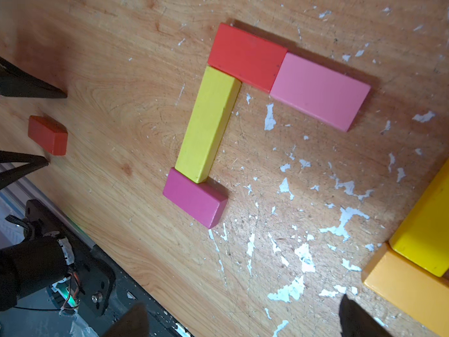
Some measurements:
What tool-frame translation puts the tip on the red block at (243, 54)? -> left: 0.2cm / up: 9.9cm / forward: 12.7cm
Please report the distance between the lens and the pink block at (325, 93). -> 14.6cm
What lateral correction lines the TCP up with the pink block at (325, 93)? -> right: 5.3cm
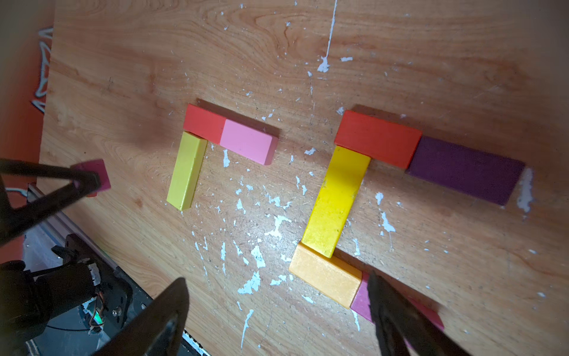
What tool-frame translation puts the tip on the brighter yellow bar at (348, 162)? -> right: 5.8cm / up: 2.0cm / forward: 9.4cm
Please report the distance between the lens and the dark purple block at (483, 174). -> 13.5cm
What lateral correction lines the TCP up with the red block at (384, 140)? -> right: 8.3cm
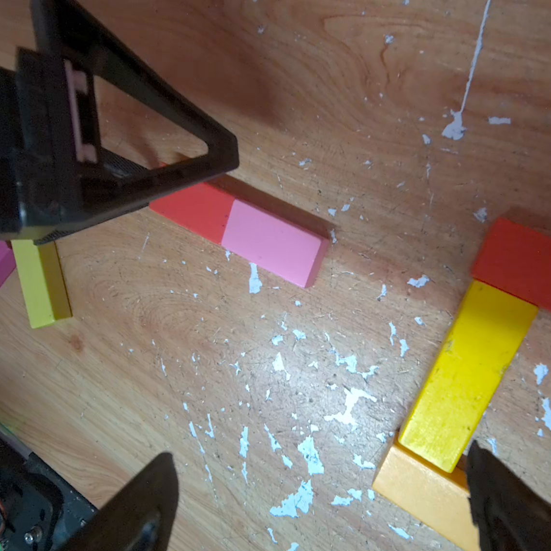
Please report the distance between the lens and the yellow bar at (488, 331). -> 15.7cm
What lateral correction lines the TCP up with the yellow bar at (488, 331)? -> right: 7.9cm
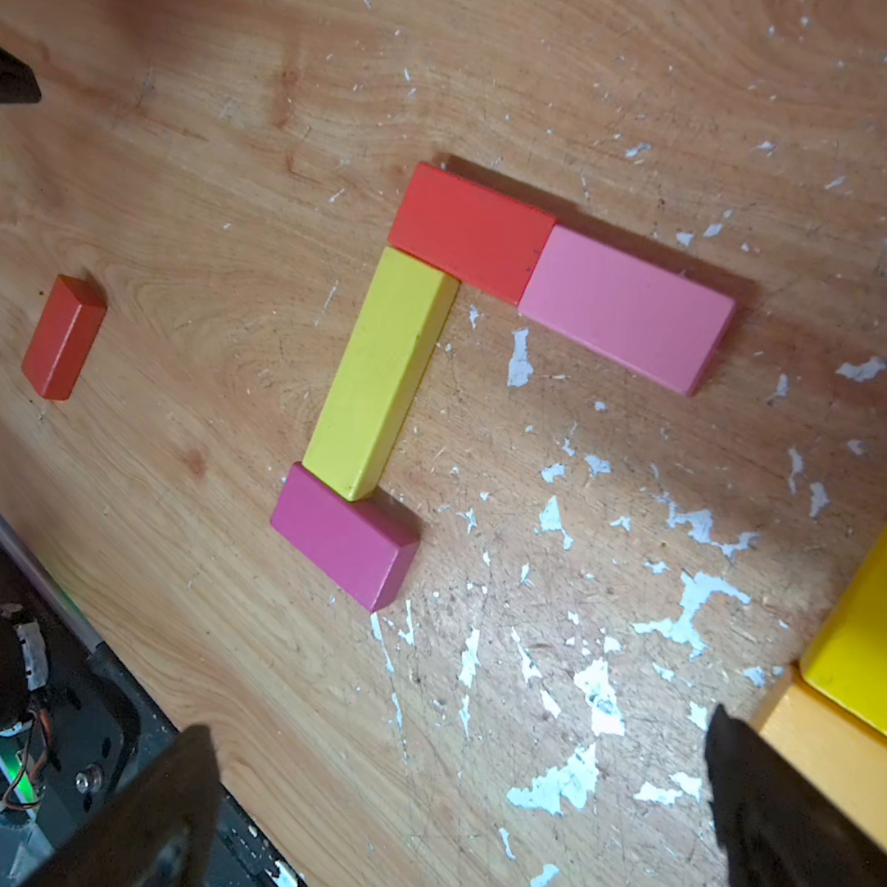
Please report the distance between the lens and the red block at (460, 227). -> 19.5cm
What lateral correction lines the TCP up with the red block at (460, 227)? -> left: 0.3cm
